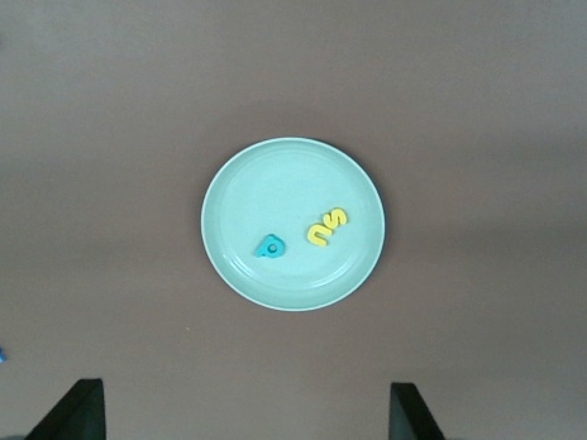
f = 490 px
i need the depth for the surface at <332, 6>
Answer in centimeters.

48.2 cm.

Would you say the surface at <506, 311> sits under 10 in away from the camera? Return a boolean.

False

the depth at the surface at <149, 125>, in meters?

0.531 m.

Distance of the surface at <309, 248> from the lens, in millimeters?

559 mm.

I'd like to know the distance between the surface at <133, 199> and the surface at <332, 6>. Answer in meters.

0.300 m.

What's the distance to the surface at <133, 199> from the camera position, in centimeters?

55.9 cm.

